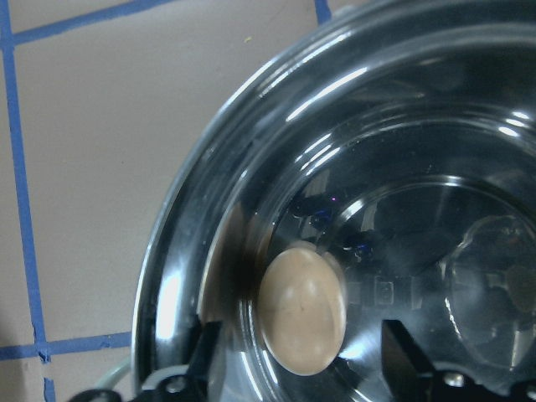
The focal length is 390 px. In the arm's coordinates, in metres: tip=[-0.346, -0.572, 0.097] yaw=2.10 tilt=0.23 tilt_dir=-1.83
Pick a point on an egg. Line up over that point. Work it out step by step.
Egg: at (300, 301)
Where the gripper would land: (304, 327)
Offset right in the image ~ -0.001 m
Offset up in the image ~ 0.011 m
Image right, in the arm's axes = (cos(yaw), sin(yaw)) = (cos(2.10), sin(2.10)) = (-0.505, 0.863)
Image up, in the arm's axes = (-sin(yaw), cos(yaw)) = (-0.863, -0.505)
Move = offset right * image right + offset up * image up = -0.001 * (-0.505, 0.863) + 0.011 * (-0.863, -0.505) = (-0.009, -0.006) m
Goal = tip + move = (-0.346, -0.572) + (-0.009, -0.006) = (-0.355, -0.578) m
Length of the move = sqrt((-0.009)**2 + (-0.006)**2) = 0.011 m
Lined up already (within 0.02 m)? 0.011 < 0.02, so yes
